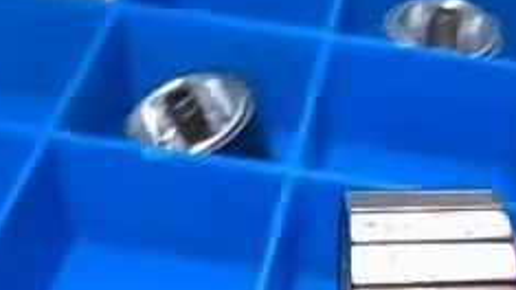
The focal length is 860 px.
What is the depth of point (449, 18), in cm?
21.5
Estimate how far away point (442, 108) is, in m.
0.201
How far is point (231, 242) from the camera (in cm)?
18.6
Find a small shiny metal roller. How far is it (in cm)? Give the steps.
Position in the image: (455, 25)
Endpoints: (388, 14), (500, 33)
Size in the image = √((500 − 388)² + (33 − 14)²) = 114 px
Actual size ≈ 2.9 cm
Distance = focal length × actual size ÷ size in the image = 860 × 2.9 ÷ 114 = 21.9 cm
